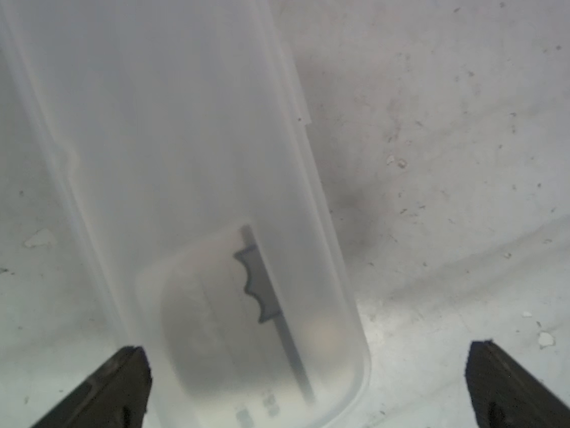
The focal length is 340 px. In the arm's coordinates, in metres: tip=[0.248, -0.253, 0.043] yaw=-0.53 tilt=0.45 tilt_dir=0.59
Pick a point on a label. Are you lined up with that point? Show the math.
Label: at (216, 333)
Where the gripper would land: (280, 312)
Gap right in the picture ~ -0.022 m
Gap up in the picture ~ -0.005 m
Picture right, in the arm's axes = (cos(yaw), sin(yaw)) = (cos(-0.53), sin(-0.53)) = (0.863, -0.506)
Picture up, in the arm's axes = (-sin(yaw), cos(yaw)) = (0.506, 0.863)
Move = gap right * picture right + gap up * picture up = -0.022 * (0.863, -0.506) + (-0.005) * (0.506, 0.863) = (-0.022, 0.007) m
Goal = tip + move = (0.248, -0.253) + (-0.022, 0.007) = (0.226, -0.246) m
Length of the move = sqrt((-0.022)**2 + 0.007**2) = 0.023 m
Lined up (within 0.02 m)? 0.023 >= 0.02, so no
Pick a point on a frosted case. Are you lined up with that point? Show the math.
Frosted case: at (164, 124)
Where the gripper would land: (280, 312)
Gap right in the picture ~ -0.036 m
Gap up in the picture ~ 0.062 m
Picture right, in the arm's axes = (cos(yaw), sin(yaw)) = (cos(-0.53), sin(-0.53)) = (0.863, -0.506)
Picture up, in the arm's axes = (-sin(yaw), cos(yaw)) = (0.506, 0.863)
Move = gap right * picture right + gap up * picture up = -0.036 * (0.863, -0.506) + 0.062 * (0.506, 0.863) = (0.000, 0.072) m
Goal = tip + move = (0.248, -0.253) + (0.000, 0.072) = (0.248, -0.181) m
Length of the move = sqrt(0.000**2 + 0.072**2) = 0.072 m
Lined up (within 0.02 m)? 0.072 >= 0.02, so no
